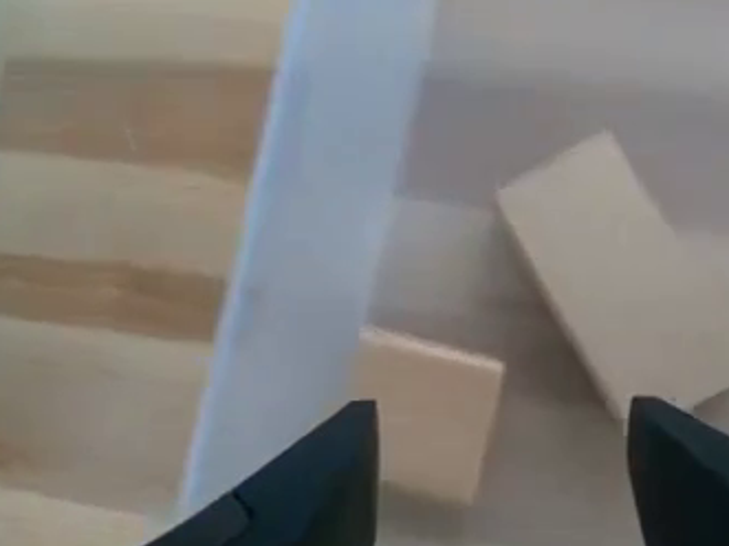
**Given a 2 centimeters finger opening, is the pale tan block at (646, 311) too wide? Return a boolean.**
True

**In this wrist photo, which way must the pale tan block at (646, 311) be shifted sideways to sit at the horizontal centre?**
Left.

